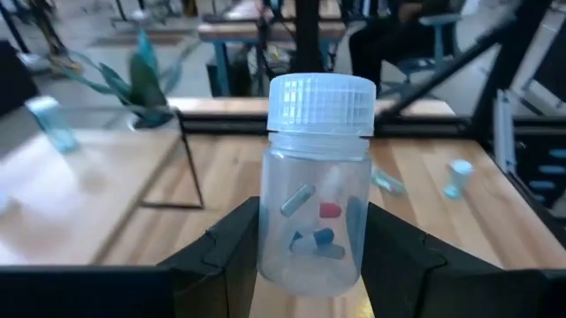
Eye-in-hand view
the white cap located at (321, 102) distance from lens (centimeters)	8
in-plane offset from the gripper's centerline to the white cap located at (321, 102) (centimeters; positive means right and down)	[0, -4]
